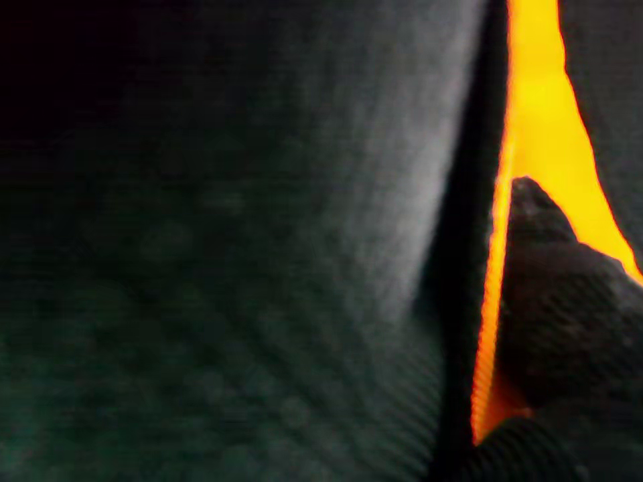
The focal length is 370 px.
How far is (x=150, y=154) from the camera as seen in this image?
0.046m

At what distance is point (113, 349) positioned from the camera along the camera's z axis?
46 mm

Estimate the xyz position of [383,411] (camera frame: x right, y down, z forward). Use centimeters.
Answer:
(0.9, 2.5, 5.3)

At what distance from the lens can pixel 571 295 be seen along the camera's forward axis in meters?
0.060

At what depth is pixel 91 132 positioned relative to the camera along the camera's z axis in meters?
0.045

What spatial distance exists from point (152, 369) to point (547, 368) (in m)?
0.060

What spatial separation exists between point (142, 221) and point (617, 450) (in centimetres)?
6.8

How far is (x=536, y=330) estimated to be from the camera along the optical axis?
61 mm

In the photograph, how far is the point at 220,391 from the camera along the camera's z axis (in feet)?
0.156

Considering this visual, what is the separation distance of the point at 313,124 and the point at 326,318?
0.083 ft

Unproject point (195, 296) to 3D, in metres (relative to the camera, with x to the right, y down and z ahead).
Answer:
(-0.016, 0.007, 0.047)

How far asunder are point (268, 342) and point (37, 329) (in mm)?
27

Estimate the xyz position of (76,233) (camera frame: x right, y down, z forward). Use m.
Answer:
(-0.029, -0.001, 0.046)

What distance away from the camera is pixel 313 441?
0.165 feet

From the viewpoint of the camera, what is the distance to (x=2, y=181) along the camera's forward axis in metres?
0.045

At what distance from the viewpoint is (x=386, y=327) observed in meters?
0.052

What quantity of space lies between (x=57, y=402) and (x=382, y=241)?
1.73 inches
